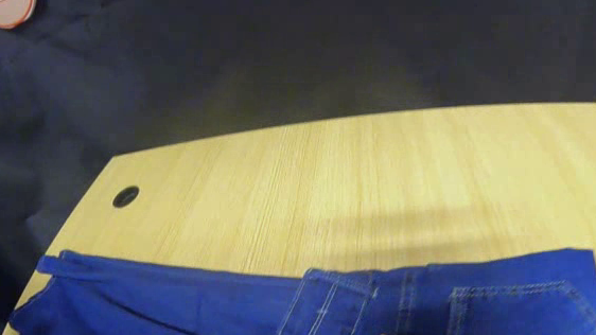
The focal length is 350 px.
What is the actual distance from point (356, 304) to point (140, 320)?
8.85 inches

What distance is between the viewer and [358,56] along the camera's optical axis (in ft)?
1.282

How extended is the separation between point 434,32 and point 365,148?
7.14 inches

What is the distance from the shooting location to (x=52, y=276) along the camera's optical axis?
401 mm

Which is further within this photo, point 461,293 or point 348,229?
point 348,229

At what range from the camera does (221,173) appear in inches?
17.15

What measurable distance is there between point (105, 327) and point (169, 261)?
0.387 ft

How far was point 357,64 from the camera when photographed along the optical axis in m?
0.400

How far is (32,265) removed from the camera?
0.718 meters

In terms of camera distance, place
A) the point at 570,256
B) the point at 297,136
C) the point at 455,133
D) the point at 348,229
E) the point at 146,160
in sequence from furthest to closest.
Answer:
the point at 146,160, the point at 297,136, the point at 455,133, the point at 348,229, the point at 570,256

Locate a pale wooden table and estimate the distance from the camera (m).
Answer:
(414, 173), 0.342 m

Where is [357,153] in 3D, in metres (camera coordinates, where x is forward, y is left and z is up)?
(0.392, -0.070, 0.020)

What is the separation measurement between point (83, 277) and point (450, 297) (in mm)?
432

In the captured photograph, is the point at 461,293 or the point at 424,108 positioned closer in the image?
the point at 461,293

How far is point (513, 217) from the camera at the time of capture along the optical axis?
262 millimetres

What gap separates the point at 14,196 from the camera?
0.595 meters

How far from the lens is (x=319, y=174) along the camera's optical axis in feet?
1.243

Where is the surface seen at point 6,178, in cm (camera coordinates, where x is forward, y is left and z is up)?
(56.7, 66.3, -0.5)
